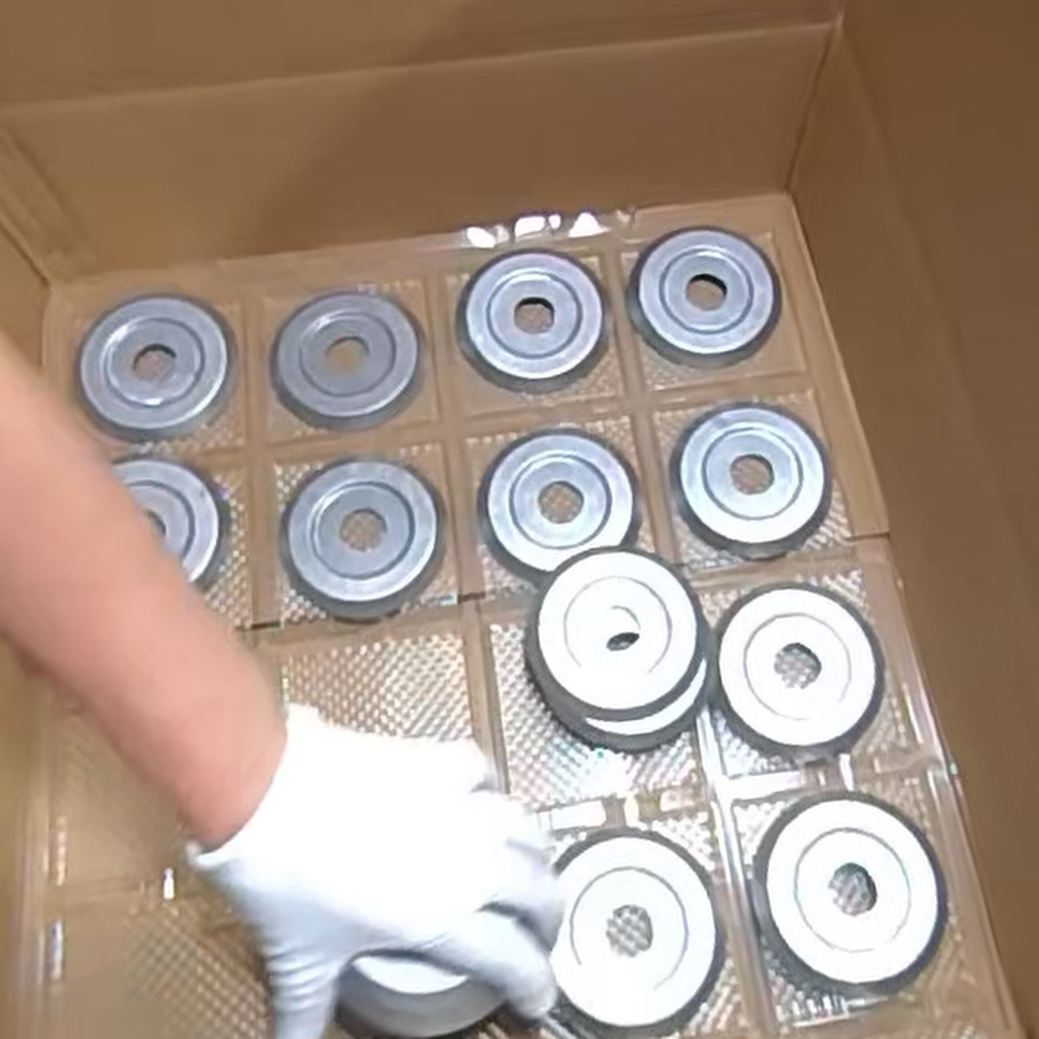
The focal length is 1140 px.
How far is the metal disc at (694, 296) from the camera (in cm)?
63.1
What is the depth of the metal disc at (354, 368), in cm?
61.4
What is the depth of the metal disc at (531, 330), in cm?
62.4
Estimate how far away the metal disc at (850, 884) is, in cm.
51.0
